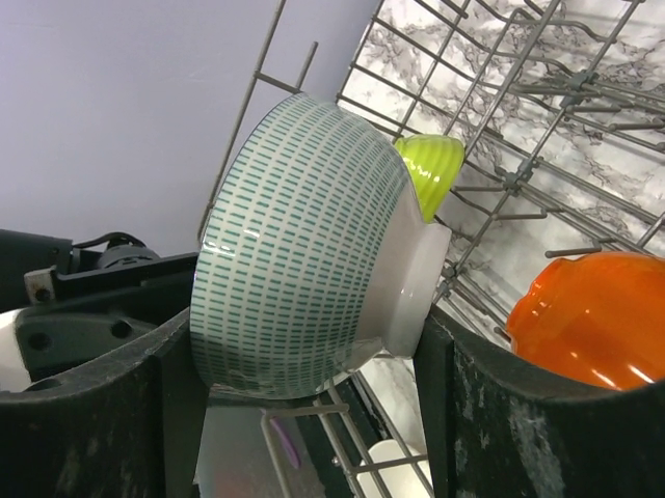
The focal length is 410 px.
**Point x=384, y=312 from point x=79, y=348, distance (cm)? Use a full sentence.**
The distance of point x=384, y=312 from point x=79, y=348 is about 13.5 centimetres.

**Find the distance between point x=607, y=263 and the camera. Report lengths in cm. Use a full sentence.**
From the viewpoint of this photo, point x=607, y=263 is 21.3 centimetres away.

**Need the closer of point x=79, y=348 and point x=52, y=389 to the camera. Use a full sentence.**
In the comparison between point x=79, y=348 and point x=52, y=389, the closer to the camera is point x=52, y=389.

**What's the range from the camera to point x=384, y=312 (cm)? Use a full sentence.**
Looking through the camera, point x=384, y=312 is about 11.9 centimetres away.

